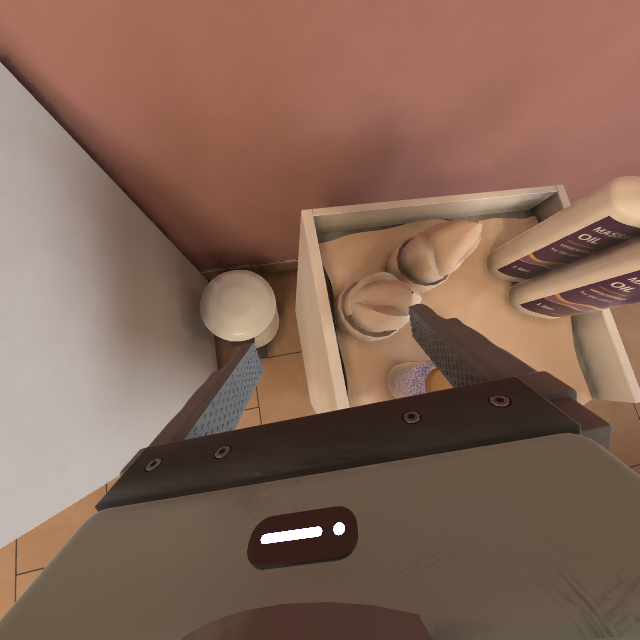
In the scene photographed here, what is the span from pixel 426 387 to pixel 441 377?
22 mm

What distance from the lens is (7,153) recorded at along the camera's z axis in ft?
1.08

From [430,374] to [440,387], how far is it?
1.9 centimetres

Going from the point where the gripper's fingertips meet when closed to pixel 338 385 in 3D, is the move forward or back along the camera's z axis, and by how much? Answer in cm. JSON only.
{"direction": "forward", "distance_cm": 18.8}

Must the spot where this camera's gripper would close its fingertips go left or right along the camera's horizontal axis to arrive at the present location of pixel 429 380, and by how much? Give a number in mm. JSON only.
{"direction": "right", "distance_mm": 126}

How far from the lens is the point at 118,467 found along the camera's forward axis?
435 millimetres

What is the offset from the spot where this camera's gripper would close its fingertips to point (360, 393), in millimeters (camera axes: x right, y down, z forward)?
(57, 105, 234)

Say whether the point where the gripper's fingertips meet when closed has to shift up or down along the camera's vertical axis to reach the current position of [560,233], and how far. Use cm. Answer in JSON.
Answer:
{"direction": "up", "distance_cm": 13.4}

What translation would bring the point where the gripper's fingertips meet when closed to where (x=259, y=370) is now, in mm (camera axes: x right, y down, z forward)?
(-52, 22, 1)

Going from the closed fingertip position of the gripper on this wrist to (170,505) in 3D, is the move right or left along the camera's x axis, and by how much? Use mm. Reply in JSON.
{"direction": "left", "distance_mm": 42}

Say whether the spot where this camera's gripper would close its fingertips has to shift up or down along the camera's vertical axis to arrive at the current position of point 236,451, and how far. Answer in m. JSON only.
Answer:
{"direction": "down", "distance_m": 0.020}

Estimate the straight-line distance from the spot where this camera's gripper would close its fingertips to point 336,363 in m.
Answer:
0.20

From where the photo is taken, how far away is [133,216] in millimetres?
612

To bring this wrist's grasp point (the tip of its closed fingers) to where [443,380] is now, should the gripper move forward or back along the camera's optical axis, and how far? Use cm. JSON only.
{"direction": "forward", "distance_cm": 13.1}

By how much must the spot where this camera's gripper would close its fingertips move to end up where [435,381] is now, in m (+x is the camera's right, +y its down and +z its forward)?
(0.132, 0.060, 0.130)

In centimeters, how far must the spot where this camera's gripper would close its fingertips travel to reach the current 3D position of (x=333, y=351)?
20.0

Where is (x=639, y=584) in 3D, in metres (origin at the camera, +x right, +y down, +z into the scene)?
(0.037, 0.030, 0.030)

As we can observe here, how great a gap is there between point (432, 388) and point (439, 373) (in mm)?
21

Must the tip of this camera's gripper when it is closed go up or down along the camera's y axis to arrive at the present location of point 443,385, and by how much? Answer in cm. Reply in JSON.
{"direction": "down", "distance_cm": 6.5}

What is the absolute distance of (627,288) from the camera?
13.04 inches
